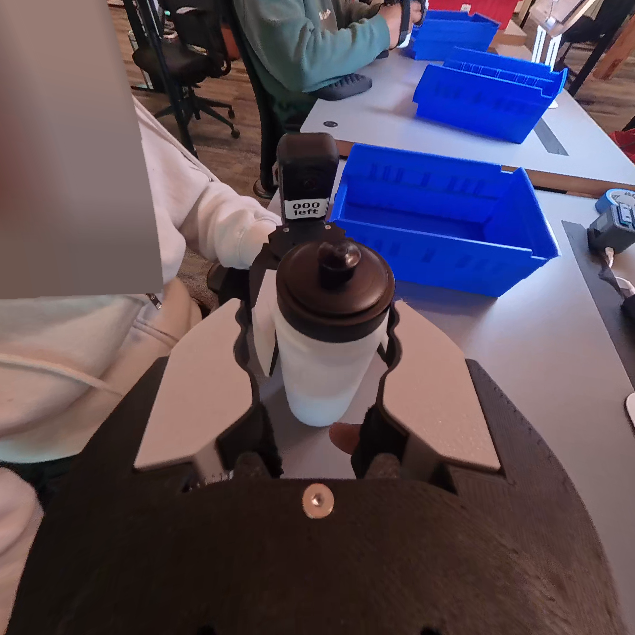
How far into the scene is the point at (x=81, y=502), counting from the camera, in mm?
53
How far into the scene is the point at (x=535, y=287), counting from the camera, in mm?
428
How far into the scene is the point at (x=175, y=1), counting from the camera, in mm?
1776
How far into the scene is the point at (x=519, y=393), counting from the camera, in mm?
329
How far into the scene is the point at (x=250, y=216), counting from the camera, in mm?
361
How far into the scene is the point at (x=316, y=304), counting from the camera, in mm?
128
Depth to the point at (x=459, y=464), please. Measure in mm.
60
